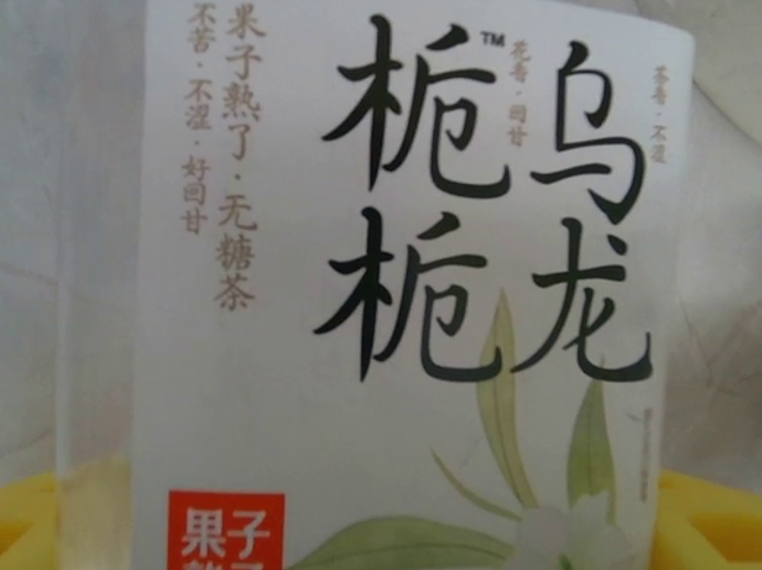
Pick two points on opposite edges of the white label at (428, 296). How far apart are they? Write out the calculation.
True size ≈ 5.3 cm
Edges: (140, 287), (663, 305)
Size in the image = √((663 - 140)² + (305 - 287)²) = 523 px
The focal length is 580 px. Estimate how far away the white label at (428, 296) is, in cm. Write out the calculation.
Distance = focal length × true size / size in the image = 580 × 5.3 / 523 = 5.9 cm
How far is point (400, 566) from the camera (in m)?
0.056
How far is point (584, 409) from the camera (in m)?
0.058
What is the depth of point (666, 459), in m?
0.122
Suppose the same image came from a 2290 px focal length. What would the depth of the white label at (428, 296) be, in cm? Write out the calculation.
Distance = focal length × true size / size in the image = 2290 × 5.3 / 523 = 23.2 cm
